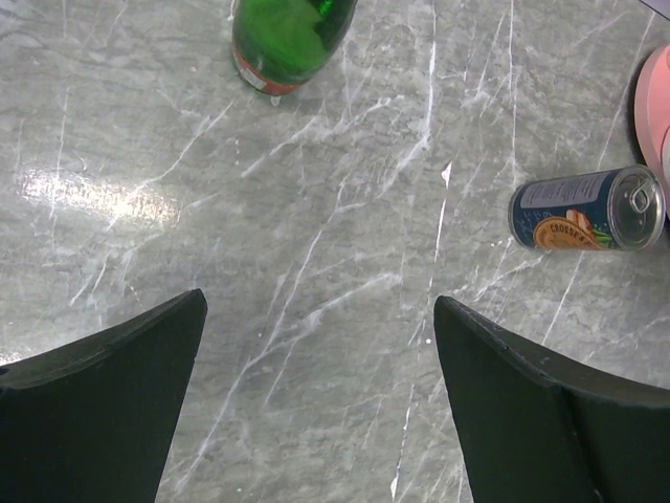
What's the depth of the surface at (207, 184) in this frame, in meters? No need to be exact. 0.31 m
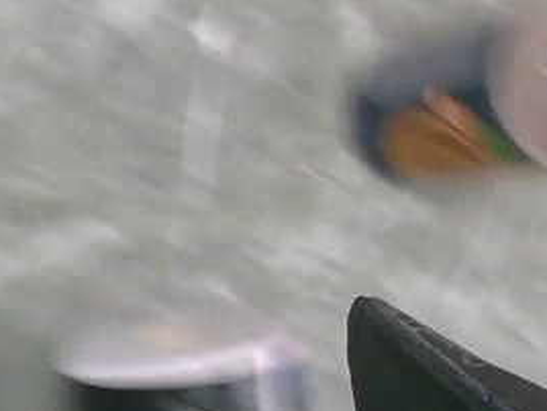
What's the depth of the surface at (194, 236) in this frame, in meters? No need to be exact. 0.40 m
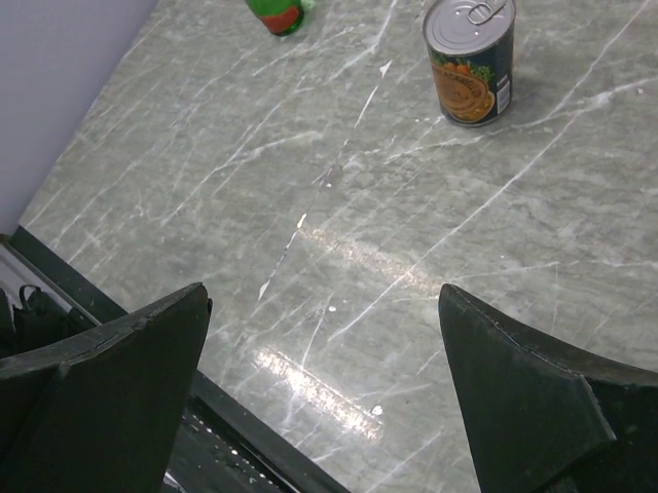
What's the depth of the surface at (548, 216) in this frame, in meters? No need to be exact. 0.37 m
